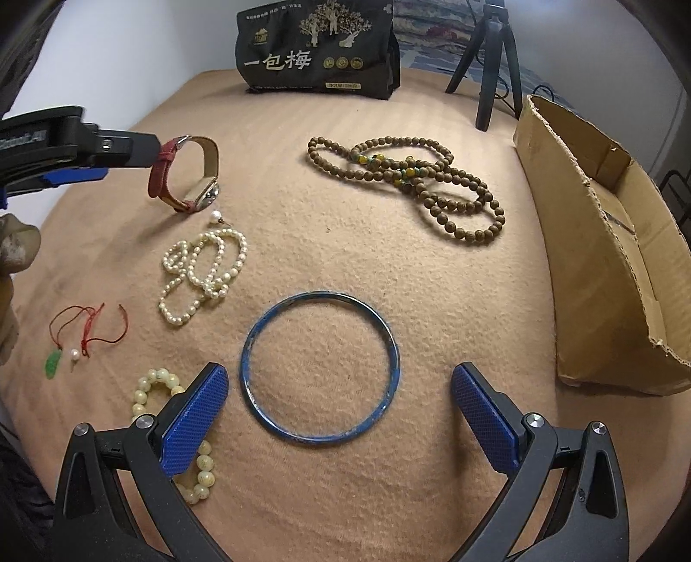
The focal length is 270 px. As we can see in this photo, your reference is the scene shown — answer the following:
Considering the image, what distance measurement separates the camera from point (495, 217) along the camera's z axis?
0.498 ft

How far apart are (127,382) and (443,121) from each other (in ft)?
1.17

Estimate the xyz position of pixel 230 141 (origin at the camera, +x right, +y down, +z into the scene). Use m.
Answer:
(-0.110, -0.147, 0.223)

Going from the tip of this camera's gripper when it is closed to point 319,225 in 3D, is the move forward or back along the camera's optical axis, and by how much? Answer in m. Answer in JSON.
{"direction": "forward", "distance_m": 0.024}

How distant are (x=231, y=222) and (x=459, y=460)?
0.602 ft

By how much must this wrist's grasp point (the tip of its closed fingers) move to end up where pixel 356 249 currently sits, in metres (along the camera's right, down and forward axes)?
(0.008, -0.057, 0.014)

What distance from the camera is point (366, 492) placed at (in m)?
0.08

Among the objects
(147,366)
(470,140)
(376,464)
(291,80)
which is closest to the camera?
(376,464)

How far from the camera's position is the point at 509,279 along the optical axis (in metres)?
0.13

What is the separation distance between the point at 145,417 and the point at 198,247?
0.372ft

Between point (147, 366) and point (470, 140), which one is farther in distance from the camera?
point (470, 140)

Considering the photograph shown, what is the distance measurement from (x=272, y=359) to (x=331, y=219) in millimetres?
87

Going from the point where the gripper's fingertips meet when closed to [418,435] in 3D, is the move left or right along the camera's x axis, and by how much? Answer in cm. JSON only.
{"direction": "right", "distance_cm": 3.2}

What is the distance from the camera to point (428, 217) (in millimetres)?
153

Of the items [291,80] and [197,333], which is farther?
[291,80]

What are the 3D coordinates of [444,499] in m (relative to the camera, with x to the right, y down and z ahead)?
(0.044, 0.089, 0.079)

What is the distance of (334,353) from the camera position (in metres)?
0.12

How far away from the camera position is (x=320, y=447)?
9.5 centimetres

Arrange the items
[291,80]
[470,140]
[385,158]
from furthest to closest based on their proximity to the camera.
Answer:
1. [291,80]
2. [470,140]
3. [385,158]

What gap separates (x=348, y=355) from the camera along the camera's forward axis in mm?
115

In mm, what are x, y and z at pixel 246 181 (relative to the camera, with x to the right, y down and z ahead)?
(-71, -81, 183)

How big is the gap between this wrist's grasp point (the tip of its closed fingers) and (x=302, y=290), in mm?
40

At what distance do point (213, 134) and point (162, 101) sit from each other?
37.1cm

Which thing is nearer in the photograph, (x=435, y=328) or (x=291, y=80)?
(x=435, y=328)

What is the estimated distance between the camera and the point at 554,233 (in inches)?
4.85

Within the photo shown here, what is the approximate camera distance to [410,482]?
0.278 feet

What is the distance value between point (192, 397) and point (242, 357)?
3.7cm
